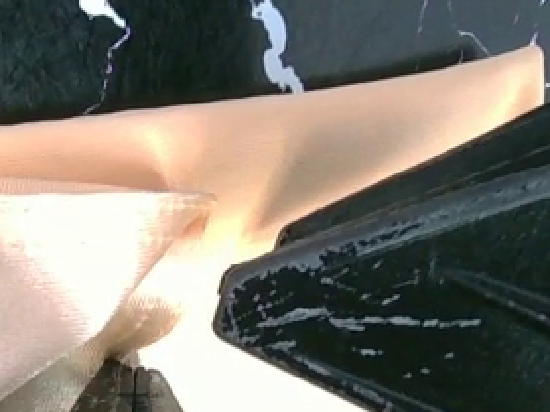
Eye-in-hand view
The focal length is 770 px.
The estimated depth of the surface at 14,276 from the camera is twelve centimetres.
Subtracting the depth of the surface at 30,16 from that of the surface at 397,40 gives six centimetres.
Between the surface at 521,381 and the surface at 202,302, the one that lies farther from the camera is the surface at 202,302.
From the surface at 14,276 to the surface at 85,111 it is four centimetres.
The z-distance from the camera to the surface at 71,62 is thirteen centimetres.
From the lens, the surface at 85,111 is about fourteen centimetres away.
